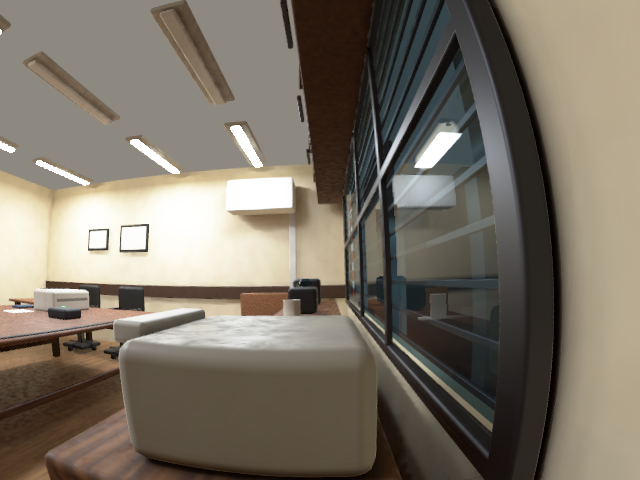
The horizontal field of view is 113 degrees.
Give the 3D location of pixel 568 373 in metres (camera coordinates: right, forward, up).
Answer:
(0.293, 0.281, -0.158)

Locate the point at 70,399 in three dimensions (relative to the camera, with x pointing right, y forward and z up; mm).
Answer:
(-2285, 2094, -1461)

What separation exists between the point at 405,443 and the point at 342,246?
3907 mm

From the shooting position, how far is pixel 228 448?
36.4 cm

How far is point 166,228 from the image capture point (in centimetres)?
499.6

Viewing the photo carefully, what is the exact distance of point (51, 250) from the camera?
5.018 m

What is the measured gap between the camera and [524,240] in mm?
321

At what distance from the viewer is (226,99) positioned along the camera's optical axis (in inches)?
115.04

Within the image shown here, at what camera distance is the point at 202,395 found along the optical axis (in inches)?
14.72

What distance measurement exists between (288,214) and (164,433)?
4.658 meters

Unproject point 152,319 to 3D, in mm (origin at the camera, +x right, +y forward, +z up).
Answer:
(-291, 501, -138)

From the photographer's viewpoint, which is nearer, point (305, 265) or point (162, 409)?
point (162, 409)

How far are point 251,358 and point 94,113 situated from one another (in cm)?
358.8

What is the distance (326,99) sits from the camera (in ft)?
6.287

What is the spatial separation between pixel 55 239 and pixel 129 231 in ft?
6.746

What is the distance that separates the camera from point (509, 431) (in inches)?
12.06

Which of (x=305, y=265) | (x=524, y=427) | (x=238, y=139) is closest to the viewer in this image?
(x=524, y=427)

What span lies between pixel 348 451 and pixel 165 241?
5299 mm

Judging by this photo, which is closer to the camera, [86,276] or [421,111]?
[421,111]

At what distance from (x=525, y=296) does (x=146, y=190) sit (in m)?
5.867

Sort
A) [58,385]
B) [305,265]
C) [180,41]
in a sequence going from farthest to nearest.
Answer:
[305,265]
[58,385]
[180,41]

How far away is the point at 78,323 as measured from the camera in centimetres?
214.7

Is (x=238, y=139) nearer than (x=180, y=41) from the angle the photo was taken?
No
